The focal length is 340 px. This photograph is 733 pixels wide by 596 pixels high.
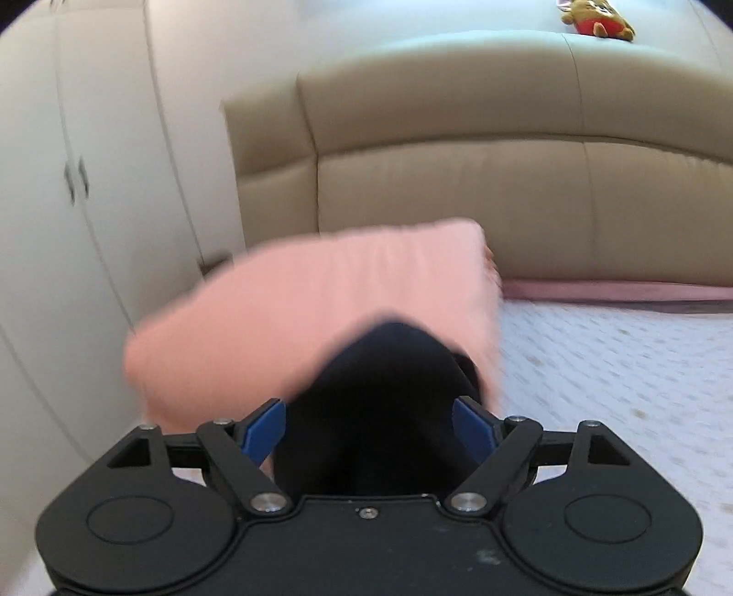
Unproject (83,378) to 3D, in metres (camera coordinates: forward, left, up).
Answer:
(0.906, 1.038, -0.207)

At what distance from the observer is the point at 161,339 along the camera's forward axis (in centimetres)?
43.5

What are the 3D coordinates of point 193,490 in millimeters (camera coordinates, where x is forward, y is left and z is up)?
(56, 35, -34)

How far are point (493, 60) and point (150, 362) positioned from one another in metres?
0.855

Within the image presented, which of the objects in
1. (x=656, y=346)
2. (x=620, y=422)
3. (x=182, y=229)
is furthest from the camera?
(x=182, y=229)

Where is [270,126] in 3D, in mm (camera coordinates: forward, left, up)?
(774, 261, 513)

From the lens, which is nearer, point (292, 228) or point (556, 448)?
point (556, 448)

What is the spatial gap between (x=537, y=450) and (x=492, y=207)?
0.687m

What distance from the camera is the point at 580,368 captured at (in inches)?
18.84

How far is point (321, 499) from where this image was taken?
0.059 m

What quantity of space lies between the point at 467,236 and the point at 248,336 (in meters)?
0.352

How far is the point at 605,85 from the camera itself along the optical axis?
482 mm

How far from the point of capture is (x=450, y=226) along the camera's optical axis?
1.757 feet

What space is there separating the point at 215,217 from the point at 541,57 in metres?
1.290

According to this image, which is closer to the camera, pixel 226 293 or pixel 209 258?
pixel 226 293

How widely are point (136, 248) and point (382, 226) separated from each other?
101.3cm

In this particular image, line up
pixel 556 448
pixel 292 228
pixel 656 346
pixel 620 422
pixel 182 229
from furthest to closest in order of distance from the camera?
pixel 182 229, pixel 292 228, pixel 656 346, pixel 620 422, pixel 556 448

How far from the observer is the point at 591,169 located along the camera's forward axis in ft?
1.859

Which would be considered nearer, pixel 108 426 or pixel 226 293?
pixel 226 293

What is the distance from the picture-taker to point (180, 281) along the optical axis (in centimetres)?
135.0

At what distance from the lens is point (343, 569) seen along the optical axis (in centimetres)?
4.1

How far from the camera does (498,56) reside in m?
0.536

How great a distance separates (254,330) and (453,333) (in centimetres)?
22.5
